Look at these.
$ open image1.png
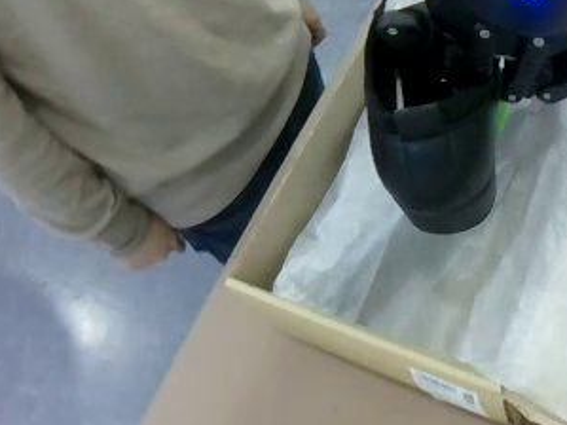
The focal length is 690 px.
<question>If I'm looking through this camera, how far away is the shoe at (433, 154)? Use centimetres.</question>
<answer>Roughly 34.7 cm from the viewpoint.</answer>
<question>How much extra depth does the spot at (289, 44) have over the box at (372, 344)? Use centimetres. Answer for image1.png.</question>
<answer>Roughly 36.3 cm.</answer>
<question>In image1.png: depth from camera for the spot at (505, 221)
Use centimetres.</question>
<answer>Looks like 56.3 cm.</answer>
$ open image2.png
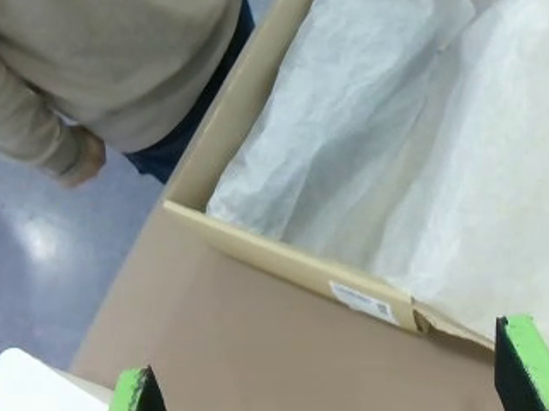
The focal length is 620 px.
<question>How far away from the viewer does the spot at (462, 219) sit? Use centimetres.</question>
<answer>Depth: 41.8 cm.</answer>
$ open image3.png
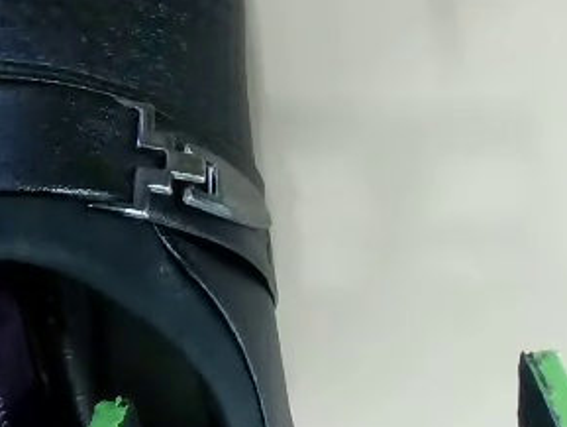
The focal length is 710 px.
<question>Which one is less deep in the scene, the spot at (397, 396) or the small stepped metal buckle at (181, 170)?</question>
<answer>That would be the small stepped metal buckle at (181, 170).</answer>
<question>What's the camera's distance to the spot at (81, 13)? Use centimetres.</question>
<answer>I'd estimate 13.3 cm.</answer>
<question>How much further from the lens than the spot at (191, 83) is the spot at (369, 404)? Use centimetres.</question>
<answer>About 9.2 cm.</answer>
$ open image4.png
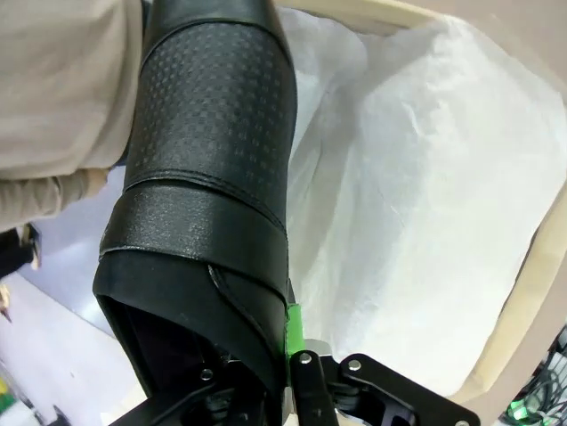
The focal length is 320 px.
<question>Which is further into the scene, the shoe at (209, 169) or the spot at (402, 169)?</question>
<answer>It's the spot at (402, 169).</answer>
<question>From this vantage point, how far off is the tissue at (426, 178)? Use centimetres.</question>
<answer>Depth: 19.2 cm.</answer>
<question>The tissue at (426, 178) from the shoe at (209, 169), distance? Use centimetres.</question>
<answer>Around 14.8 cm.</answer>
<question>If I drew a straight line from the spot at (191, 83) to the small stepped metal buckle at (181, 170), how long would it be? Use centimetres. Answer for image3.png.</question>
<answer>Straight line: 2.3 cm.</answer>
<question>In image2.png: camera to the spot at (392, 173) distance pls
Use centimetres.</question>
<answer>The spot at (392, 173) sits about 57.3 cm away.</answer>
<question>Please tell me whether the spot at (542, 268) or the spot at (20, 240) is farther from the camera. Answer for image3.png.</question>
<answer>The spot at (542, 268) is farther.</answer>
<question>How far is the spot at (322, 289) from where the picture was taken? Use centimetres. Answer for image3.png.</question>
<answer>22.3 cm or so.</answer>
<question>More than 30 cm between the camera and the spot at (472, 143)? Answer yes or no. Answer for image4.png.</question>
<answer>No.</answer>
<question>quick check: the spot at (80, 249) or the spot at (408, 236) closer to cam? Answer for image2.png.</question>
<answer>That would be the spot at (408, 236).</answer>
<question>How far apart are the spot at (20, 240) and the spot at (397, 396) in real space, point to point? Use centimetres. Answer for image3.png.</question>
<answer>That's roughly 15.9 cm.</answer>
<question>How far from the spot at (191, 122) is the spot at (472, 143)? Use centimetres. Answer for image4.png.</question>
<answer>Straight line: 18.6 cm.</answer>
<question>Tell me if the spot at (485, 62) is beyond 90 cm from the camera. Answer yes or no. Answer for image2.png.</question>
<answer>No.</answer>
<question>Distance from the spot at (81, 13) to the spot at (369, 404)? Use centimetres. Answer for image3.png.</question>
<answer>Around 16.3 cm.</answer>
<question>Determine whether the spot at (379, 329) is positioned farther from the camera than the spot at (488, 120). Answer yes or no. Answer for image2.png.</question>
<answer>Yes.</answer>
